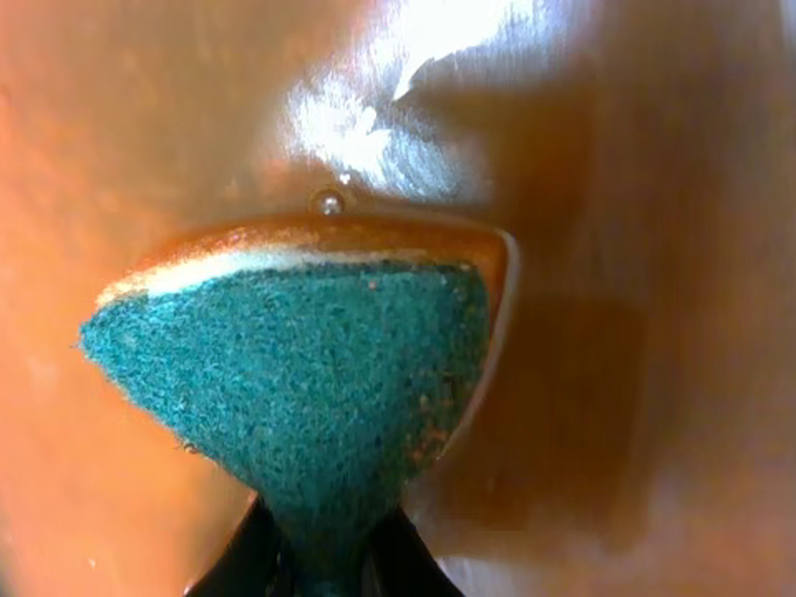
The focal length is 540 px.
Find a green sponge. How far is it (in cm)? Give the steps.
Location: (315, 365)
Edges: (217, 461), (434, 264)
Size in pixels = √((434 − 217)² + (461 − 264)²) = 293 px
Physical size ≈ 4.0 cm
Distance = focal length × physical size ÷ size in pixels = 540 × 4.0 ÷ 293 = 7.4 cm
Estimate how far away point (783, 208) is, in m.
0.067
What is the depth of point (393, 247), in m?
0.075
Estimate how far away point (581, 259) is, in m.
0.076
